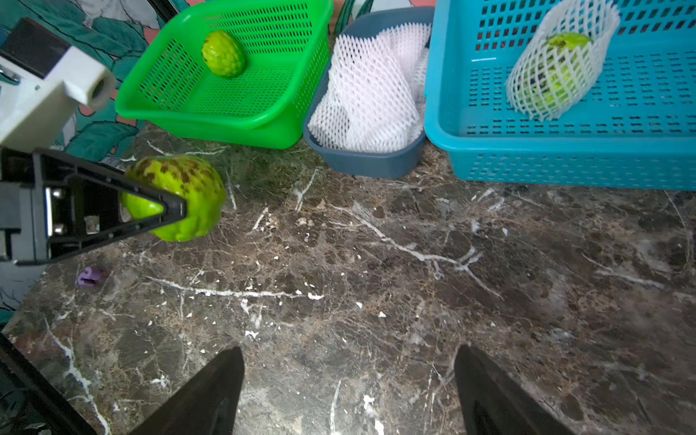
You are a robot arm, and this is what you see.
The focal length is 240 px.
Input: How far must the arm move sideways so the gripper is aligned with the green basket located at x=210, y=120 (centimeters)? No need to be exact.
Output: left: 18 centimeters
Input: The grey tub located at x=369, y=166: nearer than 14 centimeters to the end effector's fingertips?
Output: no
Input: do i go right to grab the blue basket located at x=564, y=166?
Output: yes
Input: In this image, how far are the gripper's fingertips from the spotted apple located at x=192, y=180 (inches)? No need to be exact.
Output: roughly 7 inches
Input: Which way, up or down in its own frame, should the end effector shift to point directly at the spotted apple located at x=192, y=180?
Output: up
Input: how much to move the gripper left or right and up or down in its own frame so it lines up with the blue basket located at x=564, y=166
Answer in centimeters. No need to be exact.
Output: right: 21 centimeters, up: 3 centimeters
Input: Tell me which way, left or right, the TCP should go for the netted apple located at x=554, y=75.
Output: right
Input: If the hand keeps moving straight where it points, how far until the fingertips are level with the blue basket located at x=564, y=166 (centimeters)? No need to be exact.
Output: roughly 17 centimeters
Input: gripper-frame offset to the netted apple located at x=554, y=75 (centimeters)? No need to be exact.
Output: right: 22 centimeters, up: 10 centimeters, forward: 23 centimeters
